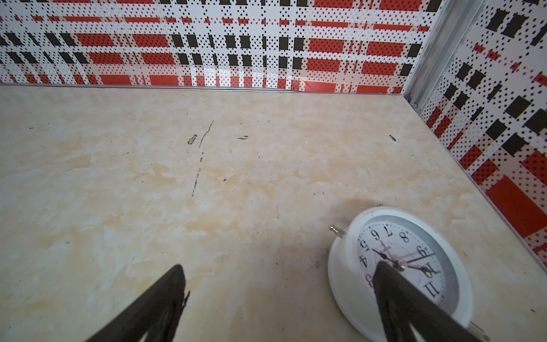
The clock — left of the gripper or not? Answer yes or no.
no
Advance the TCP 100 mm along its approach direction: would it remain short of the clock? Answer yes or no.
no
